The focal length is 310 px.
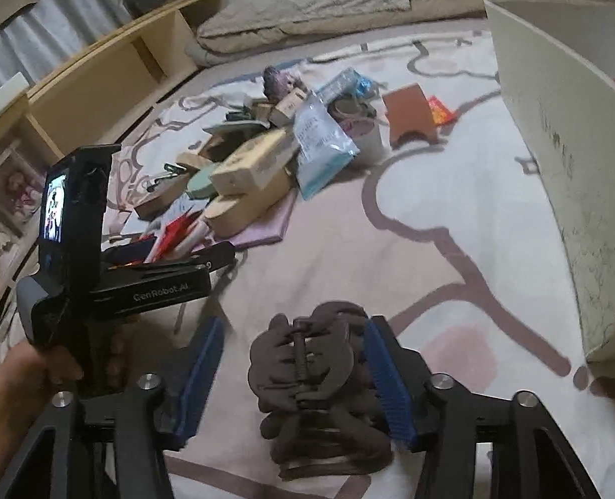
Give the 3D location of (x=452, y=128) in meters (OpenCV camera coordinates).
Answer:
(0.140, -0.115, 0.258)

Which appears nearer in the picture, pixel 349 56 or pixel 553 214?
pixel 553 214

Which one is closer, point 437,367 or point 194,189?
point 437,367

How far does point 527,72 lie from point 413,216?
0.487ft

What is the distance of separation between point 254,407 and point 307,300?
75 mm

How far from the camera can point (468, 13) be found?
535mm

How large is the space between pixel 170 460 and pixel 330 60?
564 mm

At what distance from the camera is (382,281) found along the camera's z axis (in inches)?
7.26

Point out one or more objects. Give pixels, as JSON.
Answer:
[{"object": "white shoe box", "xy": [593, 179]}]

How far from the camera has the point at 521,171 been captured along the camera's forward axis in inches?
7.74

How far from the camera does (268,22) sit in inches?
29.89

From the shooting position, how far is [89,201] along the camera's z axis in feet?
0.478

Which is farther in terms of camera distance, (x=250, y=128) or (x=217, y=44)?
(x=217, y=44)

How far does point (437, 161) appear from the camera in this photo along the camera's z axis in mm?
236

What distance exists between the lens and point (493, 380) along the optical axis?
121 mm

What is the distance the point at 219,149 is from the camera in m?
0.332

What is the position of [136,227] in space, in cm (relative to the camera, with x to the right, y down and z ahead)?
(-20.7, -2.6, 33.4)

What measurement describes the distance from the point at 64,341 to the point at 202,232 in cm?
15.7
